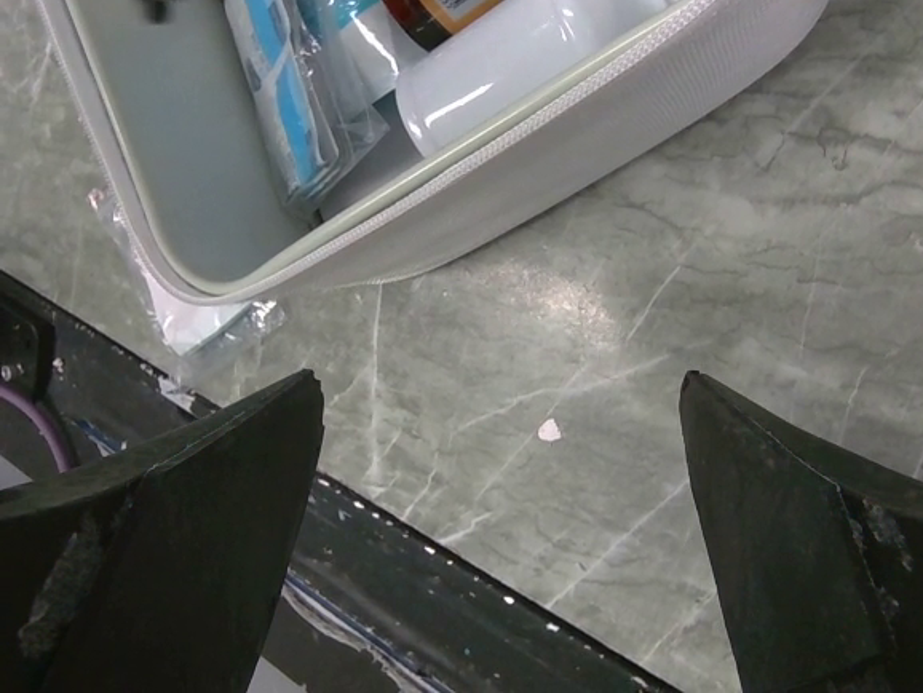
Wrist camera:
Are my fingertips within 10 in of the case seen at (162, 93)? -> Yes
